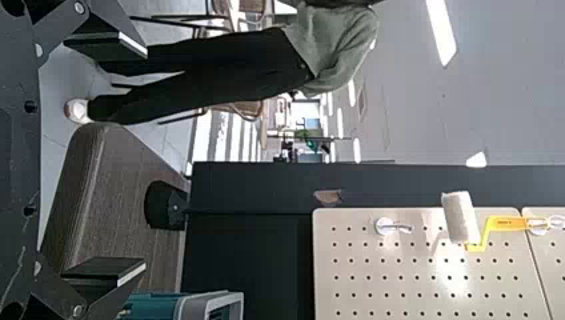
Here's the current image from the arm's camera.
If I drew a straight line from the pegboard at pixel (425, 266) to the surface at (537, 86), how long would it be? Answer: 2.416 m.
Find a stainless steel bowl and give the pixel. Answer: Not visible.
